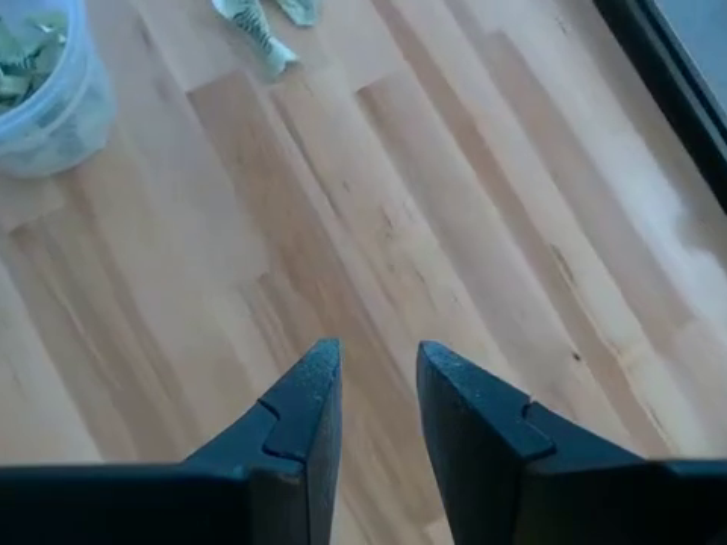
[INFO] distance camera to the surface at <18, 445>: 25 centimeters
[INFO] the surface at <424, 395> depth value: 10 centimeters
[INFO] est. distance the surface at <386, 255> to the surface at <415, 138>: 8 centimeters
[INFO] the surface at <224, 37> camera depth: 30 centimeters
